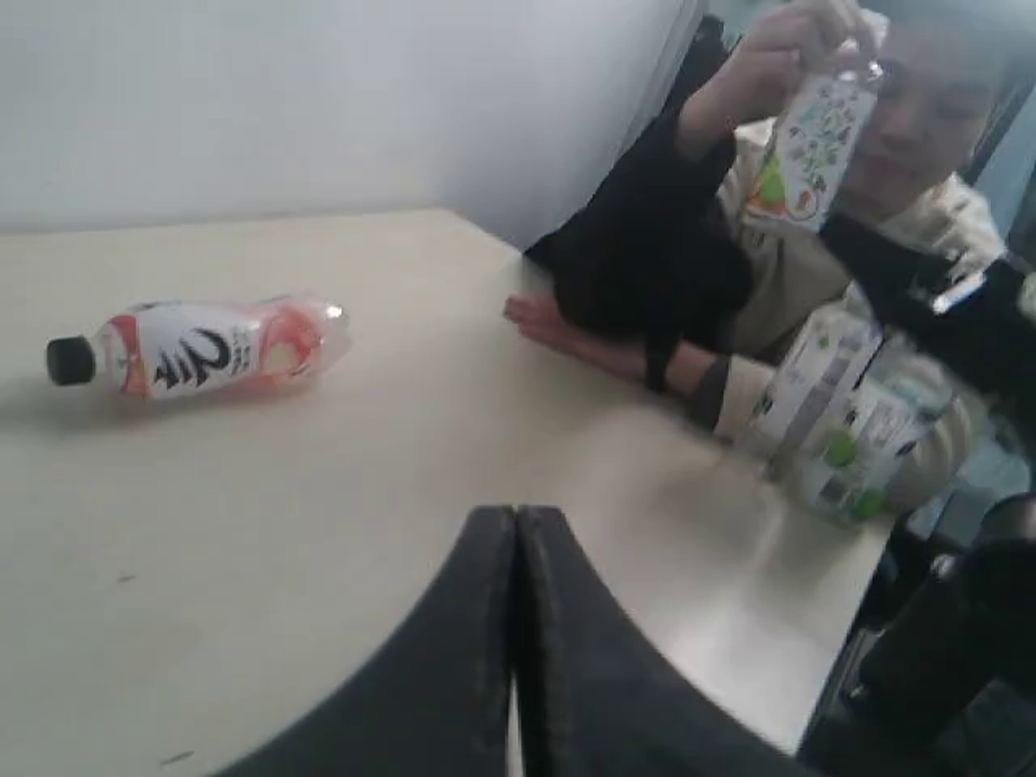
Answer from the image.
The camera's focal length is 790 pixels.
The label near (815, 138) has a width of 52 mm.
